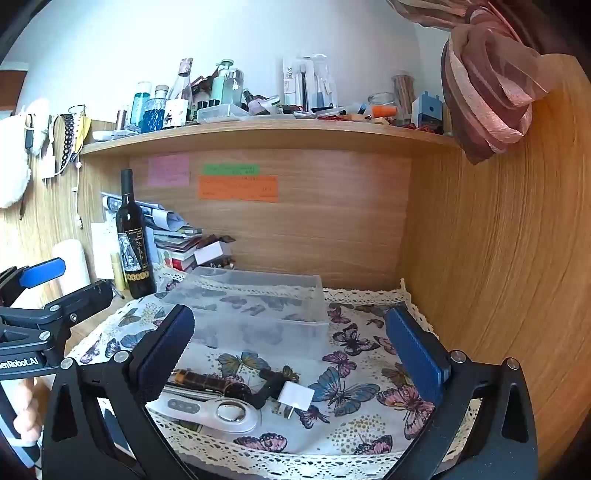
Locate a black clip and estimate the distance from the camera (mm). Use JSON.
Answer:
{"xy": [268, 388], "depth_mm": 242}

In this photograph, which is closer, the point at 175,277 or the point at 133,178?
the point at 175,277

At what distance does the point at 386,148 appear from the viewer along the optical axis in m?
0.395

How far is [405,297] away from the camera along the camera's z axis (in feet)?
1.439

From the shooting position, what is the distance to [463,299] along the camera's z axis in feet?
0.820

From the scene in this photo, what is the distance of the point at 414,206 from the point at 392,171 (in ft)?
0.321

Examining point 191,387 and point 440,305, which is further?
point 440,305

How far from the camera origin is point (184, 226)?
0.549m

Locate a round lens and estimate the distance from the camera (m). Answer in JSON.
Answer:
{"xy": [214, 412], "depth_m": 0.184}

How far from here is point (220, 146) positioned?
45.5 centimetres

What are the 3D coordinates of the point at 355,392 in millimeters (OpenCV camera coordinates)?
(84, 190, 241)

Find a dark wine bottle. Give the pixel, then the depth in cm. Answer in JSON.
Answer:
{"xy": [133, 244], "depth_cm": 40.1}

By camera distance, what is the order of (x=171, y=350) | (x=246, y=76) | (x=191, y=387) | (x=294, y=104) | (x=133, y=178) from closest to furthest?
(x=171, y=350), (x=191, y=387), (x=294, y=104), (x=246, y=76), (x=133, y=178)

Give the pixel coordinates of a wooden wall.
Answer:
(499, 259)

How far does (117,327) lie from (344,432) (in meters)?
0.403

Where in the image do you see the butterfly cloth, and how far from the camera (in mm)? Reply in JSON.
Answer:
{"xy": [355, 373], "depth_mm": 286}

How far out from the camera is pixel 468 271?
246 mm

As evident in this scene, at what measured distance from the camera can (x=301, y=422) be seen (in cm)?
20.7

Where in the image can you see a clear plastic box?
[255,314]

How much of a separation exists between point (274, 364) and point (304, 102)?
0.502 metres

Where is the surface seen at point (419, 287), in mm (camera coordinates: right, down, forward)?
(260, 86, 402)

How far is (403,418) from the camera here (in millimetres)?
189

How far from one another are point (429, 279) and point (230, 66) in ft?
2.078
